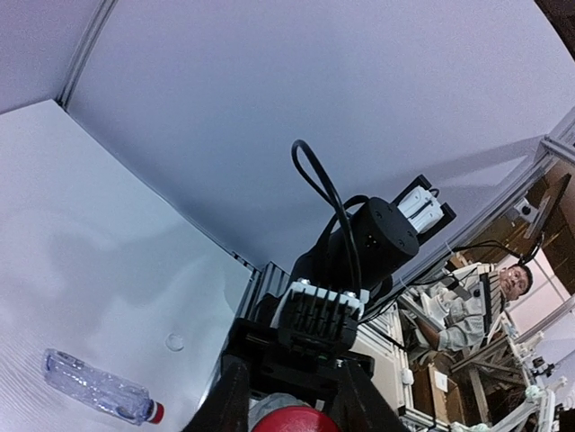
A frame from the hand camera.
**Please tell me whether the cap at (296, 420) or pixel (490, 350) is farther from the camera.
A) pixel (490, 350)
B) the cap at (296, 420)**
A) pixel (490, 350)

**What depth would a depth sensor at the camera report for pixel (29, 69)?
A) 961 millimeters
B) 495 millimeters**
B) 495 millimeters

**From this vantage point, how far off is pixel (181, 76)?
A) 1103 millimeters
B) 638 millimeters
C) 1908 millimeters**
B) 638 millimeters

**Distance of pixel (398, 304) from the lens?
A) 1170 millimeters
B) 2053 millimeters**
A) 1170 millimeters

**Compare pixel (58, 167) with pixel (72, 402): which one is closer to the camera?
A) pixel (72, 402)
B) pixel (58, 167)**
A) pixel (72, 402)

